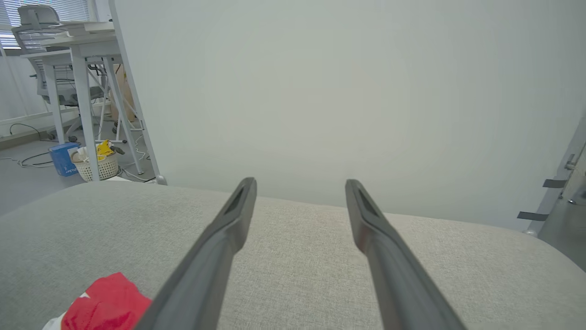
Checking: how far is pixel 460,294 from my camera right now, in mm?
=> 259 millimeters
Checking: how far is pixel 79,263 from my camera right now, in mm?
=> 308 millimeters
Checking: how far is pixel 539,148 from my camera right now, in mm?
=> 459 millimeters
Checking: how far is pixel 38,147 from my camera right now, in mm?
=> 2239 millimeters
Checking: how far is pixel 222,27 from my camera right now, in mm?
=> 568 millimeters
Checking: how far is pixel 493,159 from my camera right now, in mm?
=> 495 millimeters
